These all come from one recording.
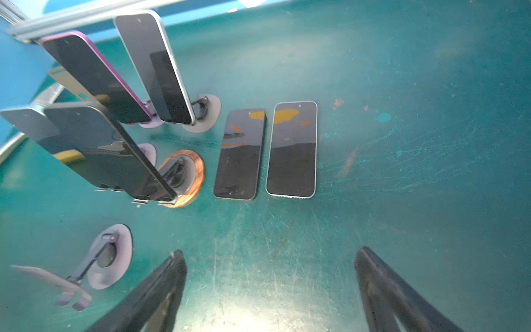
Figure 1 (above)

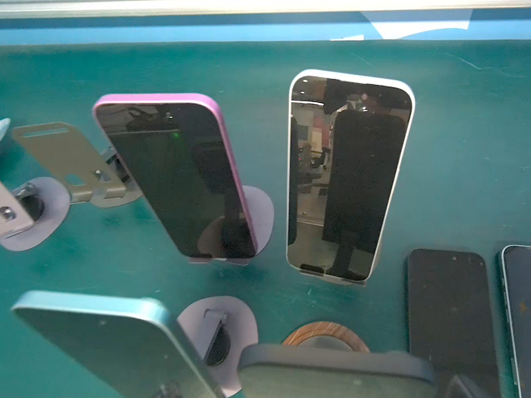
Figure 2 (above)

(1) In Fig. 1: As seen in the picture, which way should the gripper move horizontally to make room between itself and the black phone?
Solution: right
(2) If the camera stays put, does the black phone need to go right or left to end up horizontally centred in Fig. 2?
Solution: left
